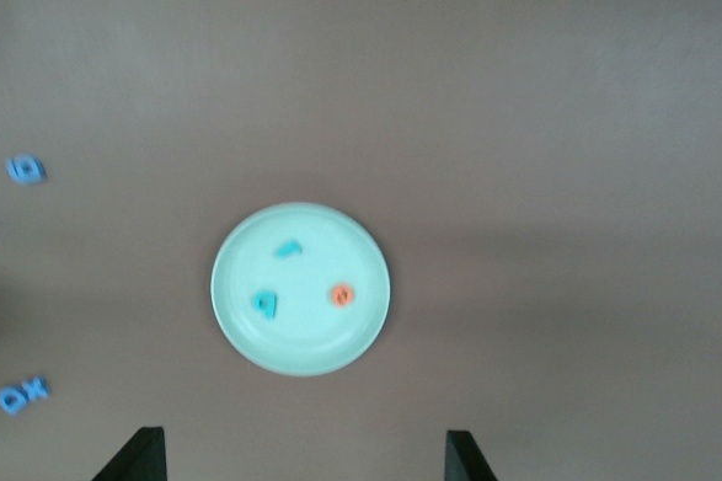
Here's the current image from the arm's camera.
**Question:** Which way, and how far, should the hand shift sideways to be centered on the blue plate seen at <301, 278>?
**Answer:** Left: 3.1 cm.

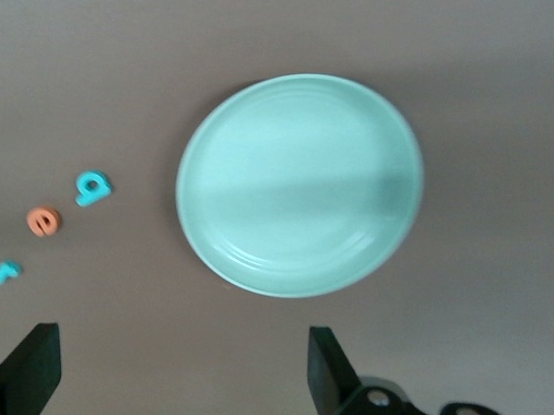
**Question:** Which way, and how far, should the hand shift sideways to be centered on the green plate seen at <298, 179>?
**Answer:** Right: 8.4 cm.

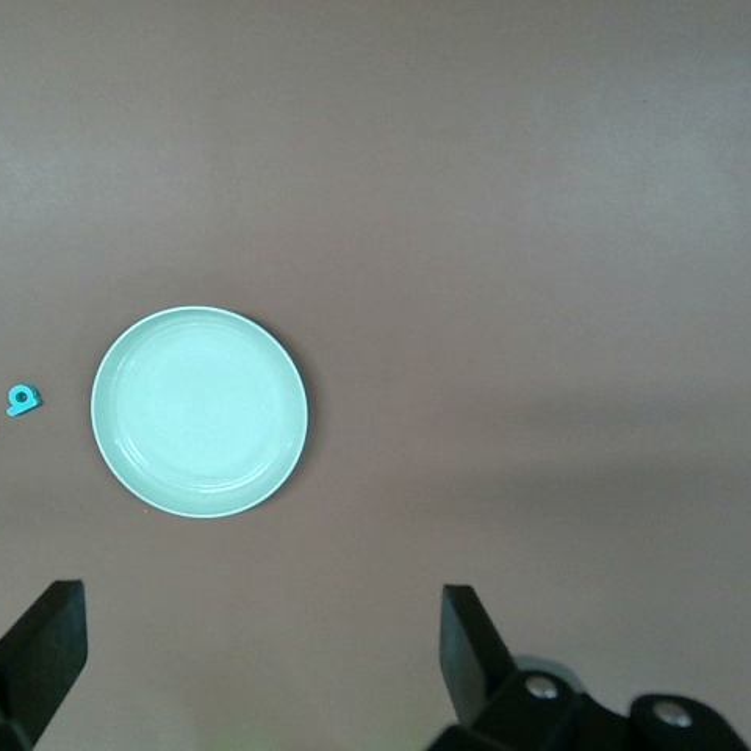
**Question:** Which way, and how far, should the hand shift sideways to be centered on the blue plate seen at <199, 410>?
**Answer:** Left: 8.9 cm.

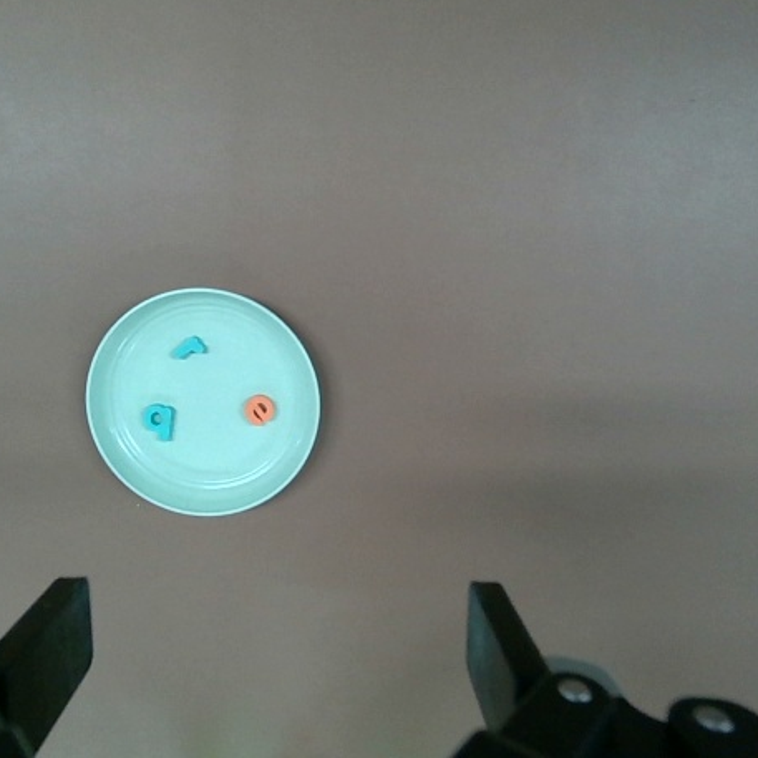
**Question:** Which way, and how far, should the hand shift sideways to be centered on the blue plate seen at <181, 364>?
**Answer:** Left: 11.2 cm.

